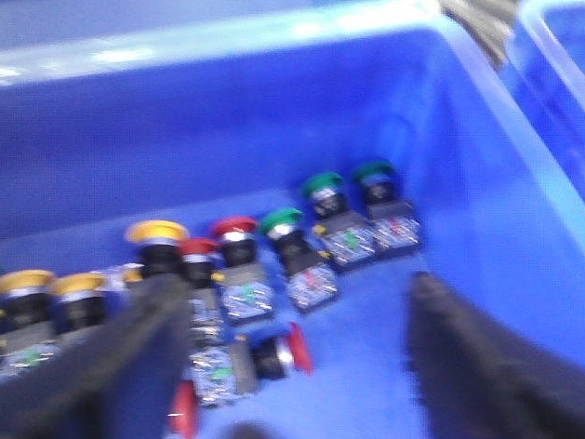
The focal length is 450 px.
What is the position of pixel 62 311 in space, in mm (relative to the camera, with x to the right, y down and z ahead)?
(-156, 62, 316)

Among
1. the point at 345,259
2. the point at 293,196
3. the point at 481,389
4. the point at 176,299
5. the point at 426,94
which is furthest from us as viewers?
the point at 293,196

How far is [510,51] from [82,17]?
0.454 meters

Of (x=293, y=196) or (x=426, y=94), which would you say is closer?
(x=426, y=94)

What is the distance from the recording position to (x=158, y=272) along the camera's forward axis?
0.304m

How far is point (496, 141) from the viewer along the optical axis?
25.3 cm

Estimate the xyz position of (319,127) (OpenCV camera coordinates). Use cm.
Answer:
(2.0, -6.9, 33.9)

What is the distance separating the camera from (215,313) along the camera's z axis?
32.1 centimetres

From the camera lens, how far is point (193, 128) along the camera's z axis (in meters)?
0.306

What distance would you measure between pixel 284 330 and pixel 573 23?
0.296m

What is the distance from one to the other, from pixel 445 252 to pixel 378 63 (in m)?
0.146

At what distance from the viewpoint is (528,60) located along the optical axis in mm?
288

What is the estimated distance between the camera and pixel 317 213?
369mm

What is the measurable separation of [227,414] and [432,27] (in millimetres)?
286

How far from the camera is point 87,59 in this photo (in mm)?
254

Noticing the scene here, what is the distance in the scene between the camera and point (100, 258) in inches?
14.34

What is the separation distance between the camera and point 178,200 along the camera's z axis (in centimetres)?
37.6

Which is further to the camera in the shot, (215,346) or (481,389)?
(215,346)

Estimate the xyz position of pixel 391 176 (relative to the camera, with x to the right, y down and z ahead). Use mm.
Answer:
(83, -36, 383)

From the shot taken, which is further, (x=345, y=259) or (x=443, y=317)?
(x=345, y=259)

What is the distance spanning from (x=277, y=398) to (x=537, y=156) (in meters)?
0.226

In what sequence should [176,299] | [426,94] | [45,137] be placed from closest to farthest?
[176,299] → [45,137] → [426,94]
